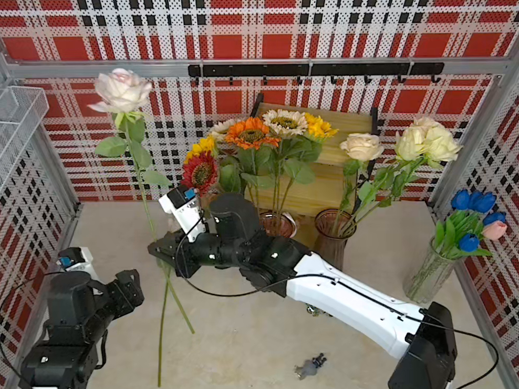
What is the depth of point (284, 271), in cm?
55.2
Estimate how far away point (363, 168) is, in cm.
82.9
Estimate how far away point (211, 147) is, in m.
0.756
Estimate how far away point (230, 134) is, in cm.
77.4
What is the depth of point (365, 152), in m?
0.786
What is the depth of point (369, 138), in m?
0.795
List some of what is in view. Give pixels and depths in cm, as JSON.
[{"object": "yellow flower back", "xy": [207, 143], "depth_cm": 75.4}, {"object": "beige daisy flower", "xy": [289, 126], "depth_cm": 74.9}, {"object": "clear glass vase", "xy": [437, 270], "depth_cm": 90.3}]
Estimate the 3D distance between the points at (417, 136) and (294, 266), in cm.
37.4
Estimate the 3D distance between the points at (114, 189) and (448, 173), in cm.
105.4
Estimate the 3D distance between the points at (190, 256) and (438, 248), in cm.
61.5
